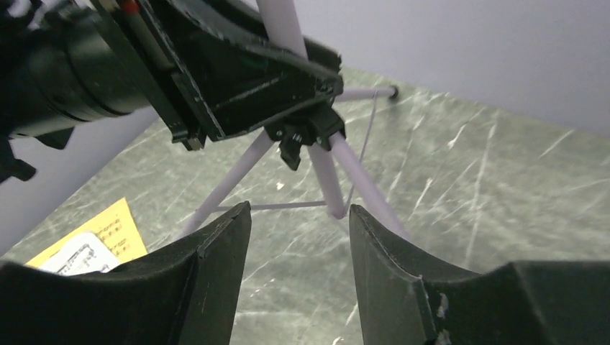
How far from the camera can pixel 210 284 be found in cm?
8.8

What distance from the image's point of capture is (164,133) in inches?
22.88

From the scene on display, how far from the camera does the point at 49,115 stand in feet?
0.578

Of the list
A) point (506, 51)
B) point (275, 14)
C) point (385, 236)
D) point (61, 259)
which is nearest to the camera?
point (385, 236)

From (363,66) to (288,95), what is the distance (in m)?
0.416

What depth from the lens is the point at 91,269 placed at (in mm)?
439

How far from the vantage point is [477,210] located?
14.86 inches

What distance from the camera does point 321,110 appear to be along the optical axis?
0.663 ft

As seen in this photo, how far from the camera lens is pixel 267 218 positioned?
431mm

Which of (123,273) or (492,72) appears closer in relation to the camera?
(123,273)

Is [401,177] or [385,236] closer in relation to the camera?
[385,236]

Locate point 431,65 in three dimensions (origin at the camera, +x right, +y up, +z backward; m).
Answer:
(0.186, 0.163, -0.480)

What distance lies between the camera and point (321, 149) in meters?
0.247

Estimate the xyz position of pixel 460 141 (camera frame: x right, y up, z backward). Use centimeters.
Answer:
(21.1, 4.2, -43.9)

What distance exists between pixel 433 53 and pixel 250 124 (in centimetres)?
37.9

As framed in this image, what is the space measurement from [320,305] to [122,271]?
0.318 m

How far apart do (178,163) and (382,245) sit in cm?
50.2

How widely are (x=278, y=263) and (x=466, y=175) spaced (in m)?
0.269

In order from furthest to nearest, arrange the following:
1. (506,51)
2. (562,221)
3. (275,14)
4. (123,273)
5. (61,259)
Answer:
(61,259) → (506,51) → (562,221) → (275,14) → (123,273)

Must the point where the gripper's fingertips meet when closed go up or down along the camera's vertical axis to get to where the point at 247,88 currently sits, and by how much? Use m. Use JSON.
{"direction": "up", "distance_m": 0.066}

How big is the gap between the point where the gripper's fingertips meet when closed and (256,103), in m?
0.076

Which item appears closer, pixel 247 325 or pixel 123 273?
pixel 123 273

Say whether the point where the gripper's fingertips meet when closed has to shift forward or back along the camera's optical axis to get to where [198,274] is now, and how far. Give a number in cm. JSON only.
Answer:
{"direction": "back", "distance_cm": 7.1}

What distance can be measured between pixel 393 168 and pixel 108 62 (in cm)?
35.7

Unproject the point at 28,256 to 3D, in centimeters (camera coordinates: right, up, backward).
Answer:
(-44.0, -13.3, -48.1)

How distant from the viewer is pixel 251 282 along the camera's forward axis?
384mm

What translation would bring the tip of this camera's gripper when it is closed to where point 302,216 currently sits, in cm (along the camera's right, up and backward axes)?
(-0.5, -4.3, -27.3)
